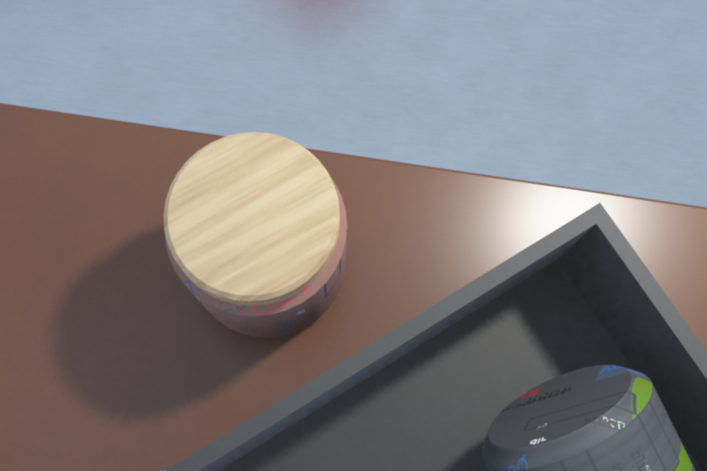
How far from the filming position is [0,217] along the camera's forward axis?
0.457 meters

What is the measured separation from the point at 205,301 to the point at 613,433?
0.174 m

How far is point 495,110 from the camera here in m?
1.272

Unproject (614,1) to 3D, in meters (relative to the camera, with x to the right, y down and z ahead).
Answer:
(0.397, -0.356, 1.319)

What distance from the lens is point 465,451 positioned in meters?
0.428

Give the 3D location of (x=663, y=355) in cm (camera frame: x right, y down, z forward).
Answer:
(14.1, 5.5, 39.5)

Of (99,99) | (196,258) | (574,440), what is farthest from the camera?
(99,99)

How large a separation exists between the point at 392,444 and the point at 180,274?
13.9 cm

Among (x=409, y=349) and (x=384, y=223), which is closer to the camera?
(x=409, y=349)

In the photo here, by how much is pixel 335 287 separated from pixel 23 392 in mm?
167

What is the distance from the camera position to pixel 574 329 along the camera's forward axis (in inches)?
17.46

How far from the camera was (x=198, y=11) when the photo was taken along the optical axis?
1305mm

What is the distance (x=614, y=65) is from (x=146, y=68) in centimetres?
69.6

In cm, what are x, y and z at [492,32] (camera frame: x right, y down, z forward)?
(20.9, -30.6, 130.3)

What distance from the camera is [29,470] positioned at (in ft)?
1.395

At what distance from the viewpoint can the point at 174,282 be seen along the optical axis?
45.0 centimetres

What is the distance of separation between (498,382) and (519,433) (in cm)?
8.5

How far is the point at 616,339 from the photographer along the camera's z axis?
437 millimetres

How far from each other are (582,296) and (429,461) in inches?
4.56

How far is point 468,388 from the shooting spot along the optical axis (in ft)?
1.428

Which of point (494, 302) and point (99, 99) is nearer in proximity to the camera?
point (494, 302)

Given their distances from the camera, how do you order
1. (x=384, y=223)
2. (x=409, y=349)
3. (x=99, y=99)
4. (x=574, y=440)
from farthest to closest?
(x=99, y=99) > (x=384, y=223) > (x=409, y=349) > (x=574, y=440)

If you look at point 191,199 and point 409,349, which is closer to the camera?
point 191,199
